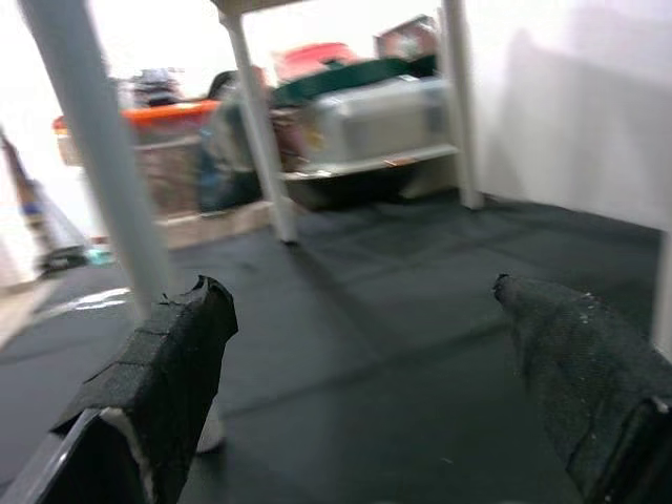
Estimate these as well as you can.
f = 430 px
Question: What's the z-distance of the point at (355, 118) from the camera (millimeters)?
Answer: 852

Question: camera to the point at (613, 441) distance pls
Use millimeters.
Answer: 67

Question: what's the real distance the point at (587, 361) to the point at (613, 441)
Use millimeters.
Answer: 13

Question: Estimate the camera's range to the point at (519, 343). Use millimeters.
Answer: 96

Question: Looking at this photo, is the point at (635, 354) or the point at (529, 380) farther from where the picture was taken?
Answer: point at (529, 380)

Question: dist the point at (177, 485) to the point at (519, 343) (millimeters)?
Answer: 73

